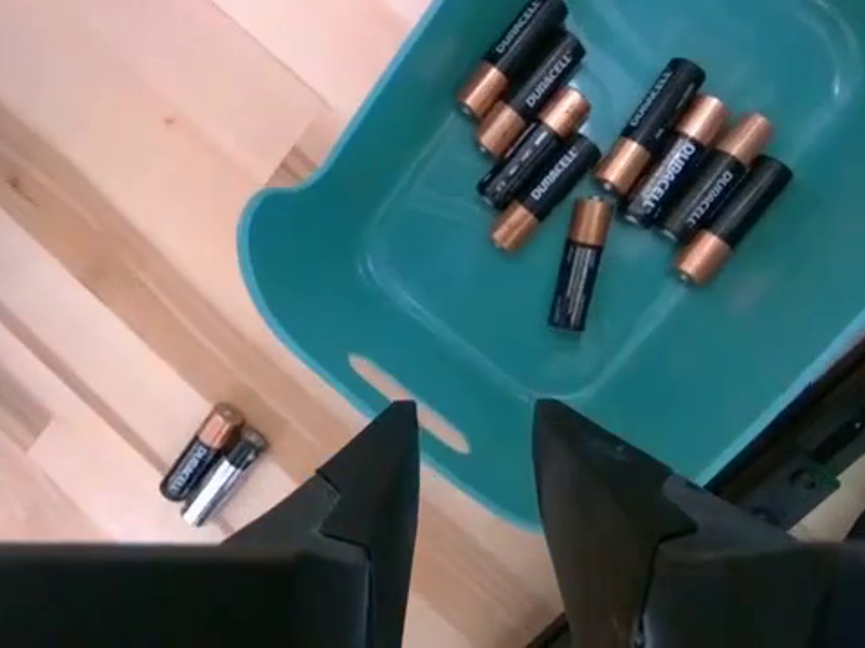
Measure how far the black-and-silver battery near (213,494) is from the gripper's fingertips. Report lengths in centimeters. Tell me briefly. It's 18.3 cm.
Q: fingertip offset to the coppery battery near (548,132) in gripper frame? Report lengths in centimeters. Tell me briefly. The fingertips need to go 3.8 cm to the right, 4.9 cm up and 12.7 cm forward.
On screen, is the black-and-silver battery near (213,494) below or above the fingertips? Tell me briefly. The black-and-silver battery near (213,494) appears below the fingertips in the image.
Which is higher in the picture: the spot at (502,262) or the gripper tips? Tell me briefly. The spot at (502,262) is higher in the picture.
